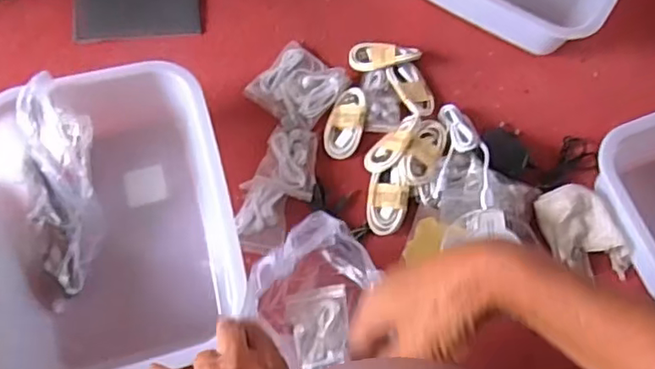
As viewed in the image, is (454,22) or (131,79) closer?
(131,79)

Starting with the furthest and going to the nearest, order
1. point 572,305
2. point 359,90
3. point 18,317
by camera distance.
point 359,90 > point 18,317 > point 572,305

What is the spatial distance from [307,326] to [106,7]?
0.437 m

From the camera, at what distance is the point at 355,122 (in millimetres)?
631

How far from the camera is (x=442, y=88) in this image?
680 millimetres

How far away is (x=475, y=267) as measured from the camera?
12.19 inches

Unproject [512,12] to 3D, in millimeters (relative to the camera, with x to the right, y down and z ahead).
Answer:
(212, -198, 672)

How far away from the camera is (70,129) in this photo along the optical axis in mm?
563

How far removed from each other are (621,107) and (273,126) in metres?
0.394

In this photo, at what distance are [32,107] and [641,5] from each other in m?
0.702

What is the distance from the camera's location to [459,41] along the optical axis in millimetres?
695

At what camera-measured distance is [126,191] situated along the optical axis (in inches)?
23.83

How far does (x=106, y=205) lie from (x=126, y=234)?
3.8 centimetres

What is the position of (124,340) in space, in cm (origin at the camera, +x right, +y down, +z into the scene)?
(-18.6, 14.3, 53.7)

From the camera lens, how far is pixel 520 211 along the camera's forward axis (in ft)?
1.981

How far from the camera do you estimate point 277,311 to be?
556 mm

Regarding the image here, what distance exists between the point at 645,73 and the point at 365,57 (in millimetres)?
335

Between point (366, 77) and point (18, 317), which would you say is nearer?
point (18, 317)

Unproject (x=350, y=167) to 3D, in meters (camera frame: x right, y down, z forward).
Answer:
(0.025, -0.017, 0.620)

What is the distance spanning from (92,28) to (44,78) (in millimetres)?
151

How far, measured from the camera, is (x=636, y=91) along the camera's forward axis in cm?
68.1

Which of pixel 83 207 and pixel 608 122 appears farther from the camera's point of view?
pixel 608 122

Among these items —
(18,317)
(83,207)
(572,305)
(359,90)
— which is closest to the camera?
(572,305)
